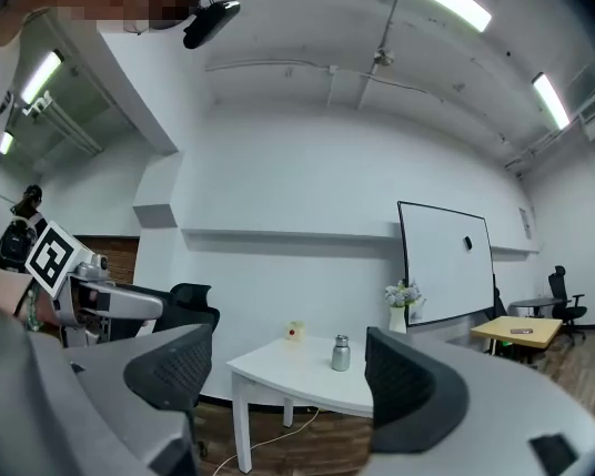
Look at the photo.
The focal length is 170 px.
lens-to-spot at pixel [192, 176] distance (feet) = 4
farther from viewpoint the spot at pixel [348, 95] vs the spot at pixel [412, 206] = spot at pixel [348, 95]
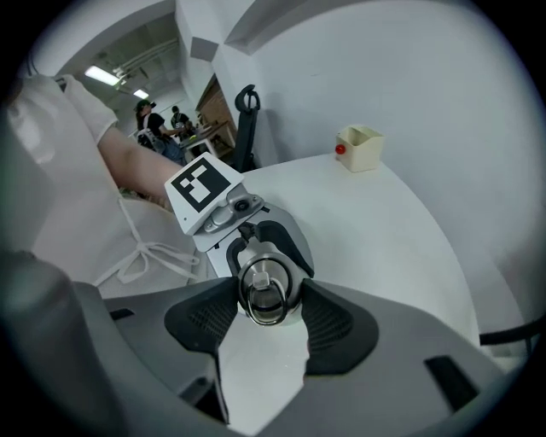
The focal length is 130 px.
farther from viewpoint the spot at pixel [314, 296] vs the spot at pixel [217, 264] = spot at pixel [217, 264]
